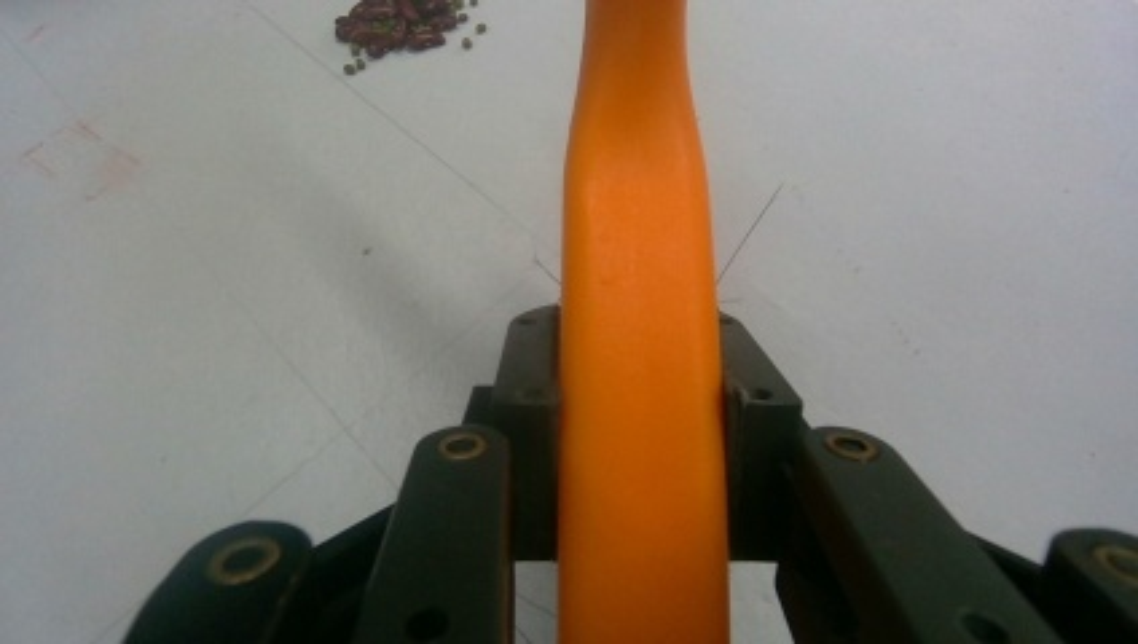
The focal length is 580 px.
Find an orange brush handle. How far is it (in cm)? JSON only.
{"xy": [642, 519], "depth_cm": 7.6}
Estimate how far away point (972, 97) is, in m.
0.25
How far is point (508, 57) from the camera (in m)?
0.26
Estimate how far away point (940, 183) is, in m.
0.23
